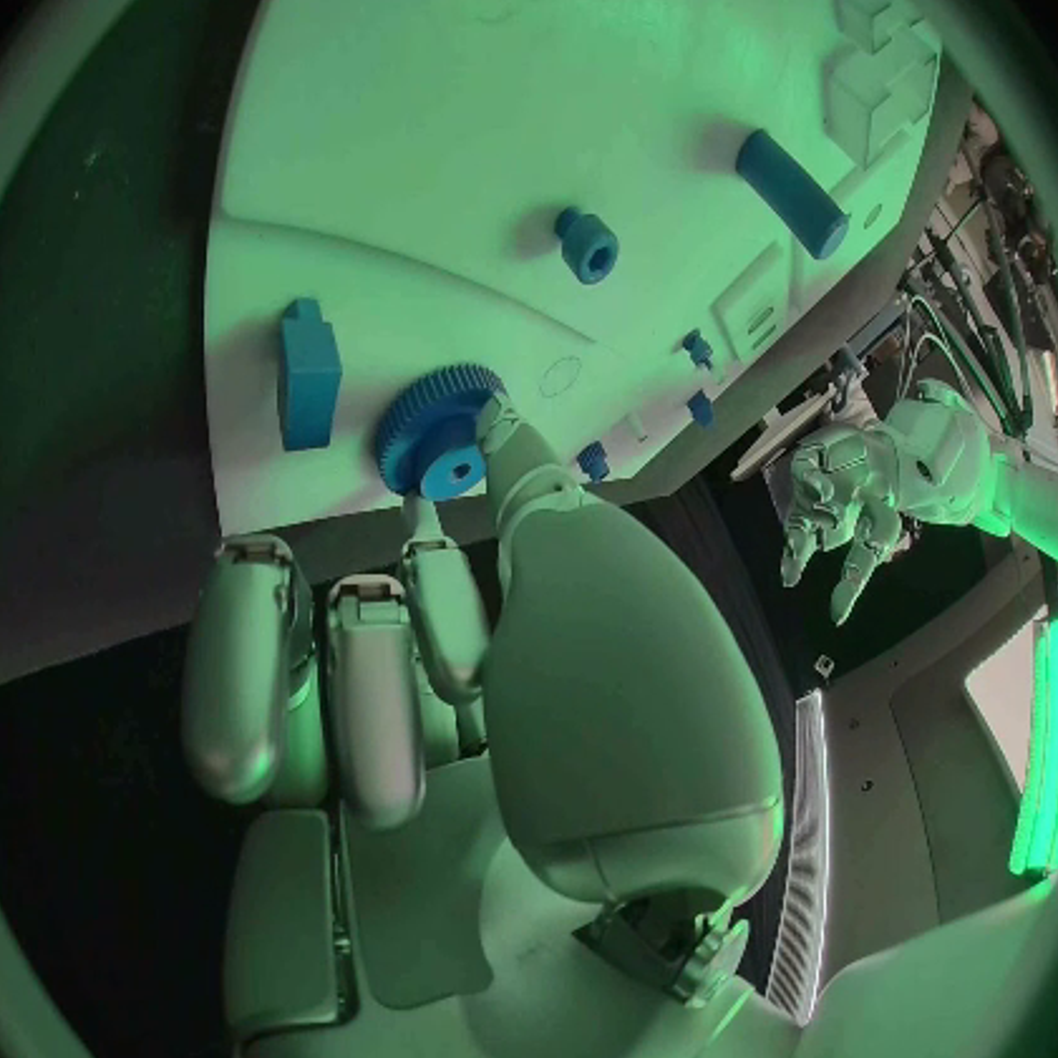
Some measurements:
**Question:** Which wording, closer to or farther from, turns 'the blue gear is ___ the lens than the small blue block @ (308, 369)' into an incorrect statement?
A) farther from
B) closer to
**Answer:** B

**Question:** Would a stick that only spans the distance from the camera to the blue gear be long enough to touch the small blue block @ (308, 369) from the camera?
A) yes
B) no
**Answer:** A

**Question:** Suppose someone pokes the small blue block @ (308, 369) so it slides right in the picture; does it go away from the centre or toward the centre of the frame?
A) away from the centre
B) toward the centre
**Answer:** B

